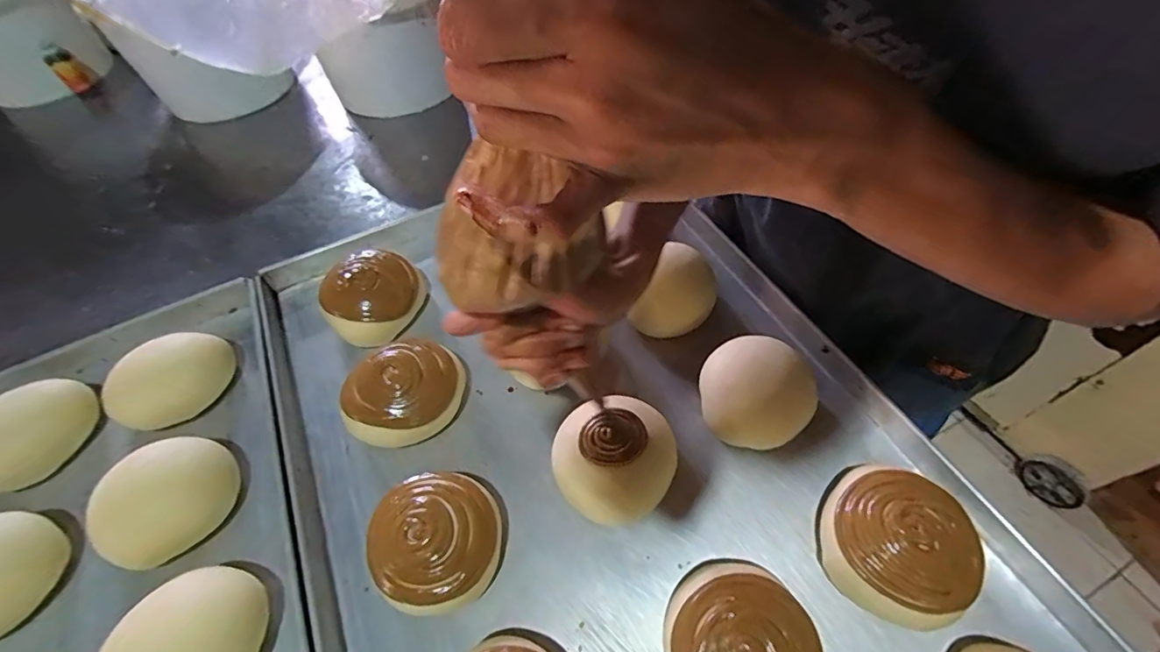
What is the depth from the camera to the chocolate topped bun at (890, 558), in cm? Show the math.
Opposite edges: (816, 547), (983, 547)
Physical span across the line of sight ≈ 11.5 cm
Span in the image = 983 - 816 = 167 px
Focal length ≈ 490 px
Distance from the camera = focal length * physical span / span in the image = 490 * 11.5 / 167 = 33.7 cm
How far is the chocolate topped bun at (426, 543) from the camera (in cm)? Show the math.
Opposite edges: (434, 472), (434, 615)
Physical span across the line of sight ≈ 10.2 cm
Span in the image = 615 - 472 = 143 px
Distance from the camera = focal length * physical span / span in the image = 490 * 10.2 / 143 = 35.0 cm
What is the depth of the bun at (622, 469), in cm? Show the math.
Opposite edges: (614, 395), (614, 526)
Physical span across the line of sight ≈ 10.2 cm
Span in the image = 526 - 395 = 131 px
Distance from the camera = focal length * physical span / span in the image = 490 * 10.2 / 131 = 38.2 cm
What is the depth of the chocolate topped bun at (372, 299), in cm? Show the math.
Opposite edges: (317, 298), (427, 298)
Physical span across the line of sight ≈ 11.0 cm
Span in the image = 427 - 317 = 110 px
Distance from the camera = focal length * physical span / span in the image = 490 * 11.0 / 110 = 49.0 cm
